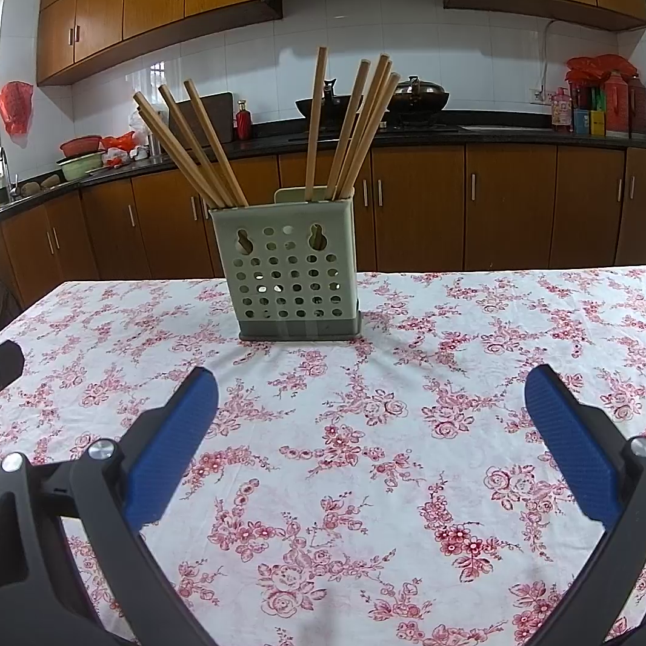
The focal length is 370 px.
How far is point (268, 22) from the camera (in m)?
1.668
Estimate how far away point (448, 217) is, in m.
1.503
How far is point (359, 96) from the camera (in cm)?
24.5
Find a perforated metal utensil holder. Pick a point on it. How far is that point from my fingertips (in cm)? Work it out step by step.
Where the fingertips would meet: pixel (375, 370), depth ≈ 12.9 cm
Perforated metal utensil holder: pixel (288, 253), depth ≈ 33.1 cm
Ahead = object depth − fingertip depth = 33.1 − 12.9 = 20.2 cm
Right of the fingertips ≈ -7.7 cm
Down from the fingertips ≈ -4.9 cm
Straight-line distance = √(ahead² + right² + down²) = √(20.2² + (-7.7)² + (-4.9)²) = 22.2 cm
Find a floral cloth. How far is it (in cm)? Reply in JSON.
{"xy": [372, 497], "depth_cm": 19.8}
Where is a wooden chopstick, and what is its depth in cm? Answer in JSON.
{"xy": [190, 86], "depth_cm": 26.0}
